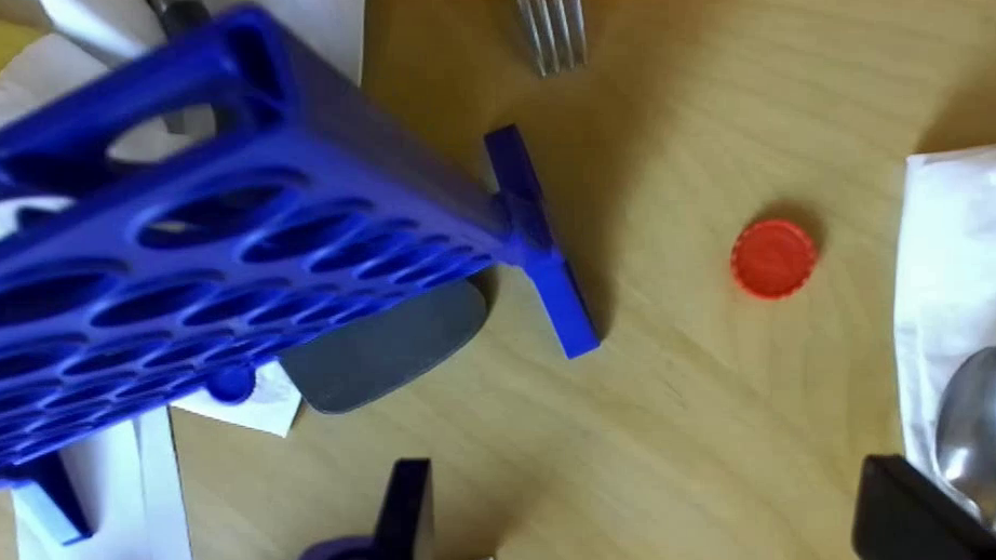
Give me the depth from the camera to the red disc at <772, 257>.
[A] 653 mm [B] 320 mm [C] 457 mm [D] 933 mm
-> B
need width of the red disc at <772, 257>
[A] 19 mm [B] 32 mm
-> B
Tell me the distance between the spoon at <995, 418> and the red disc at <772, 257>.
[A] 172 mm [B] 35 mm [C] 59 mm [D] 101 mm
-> D
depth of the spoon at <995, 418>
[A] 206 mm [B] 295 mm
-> B
